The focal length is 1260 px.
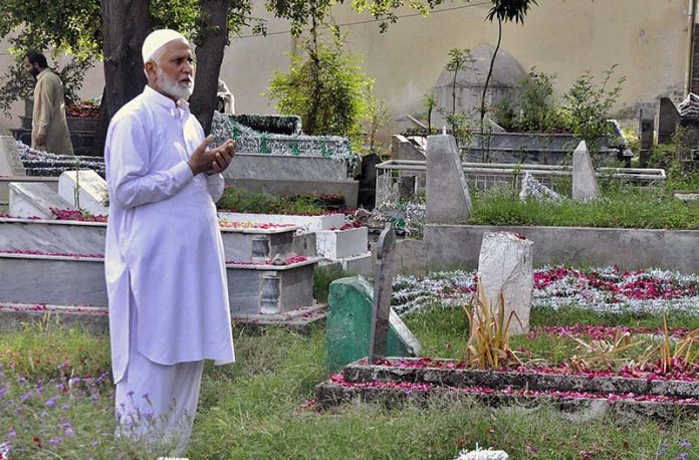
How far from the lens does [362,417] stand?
6.11m

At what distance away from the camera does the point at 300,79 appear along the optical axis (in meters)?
22.5

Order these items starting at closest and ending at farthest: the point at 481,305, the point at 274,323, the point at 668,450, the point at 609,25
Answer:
the point at 668,450 → the point at 481,305 → the point at 274,323 → the point at 609,25

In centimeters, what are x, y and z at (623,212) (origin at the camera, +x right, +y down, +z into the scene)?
(256, -16, 1177)

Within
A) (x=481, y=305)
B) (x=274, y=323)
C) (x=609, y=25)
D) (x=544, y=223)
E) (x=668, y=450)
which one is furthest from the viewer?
(x=609, y=25)

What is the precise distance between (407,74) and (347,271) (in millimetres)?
20959

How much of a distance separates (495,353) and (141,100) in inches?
91.7

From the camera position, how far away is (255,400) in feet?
23.0

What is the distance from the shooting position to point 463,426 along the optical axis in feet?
18.8

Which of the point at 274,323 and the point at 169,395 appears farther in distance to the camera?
the point at 274,323

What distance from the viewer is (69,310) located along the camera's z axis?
991 centimetres

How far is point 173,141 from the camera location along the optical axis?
21.3 ft

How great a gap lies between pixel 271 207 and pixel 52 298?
3116 millimetres

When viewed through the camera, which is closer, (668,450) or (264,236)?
(668,450)

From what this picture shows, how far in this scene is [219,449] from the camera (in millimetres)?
5941

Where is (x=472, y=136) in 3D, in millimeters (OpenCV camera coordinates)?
(1837, -1402, 18797)

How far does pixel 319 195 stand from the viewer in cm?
1798

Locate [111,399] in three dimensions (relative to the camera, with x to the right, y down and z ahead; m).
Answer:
(-1.28, 0.91, 6.77)

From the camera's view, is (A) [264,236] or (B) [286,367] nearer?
(B) [286,367]

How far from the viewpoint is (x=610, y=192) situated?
1359 centimetres

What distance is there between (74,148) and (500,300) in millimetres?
15665

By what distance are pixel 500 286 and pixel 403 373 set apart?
2459 mm

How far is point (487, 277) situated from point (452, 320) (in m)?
0.79
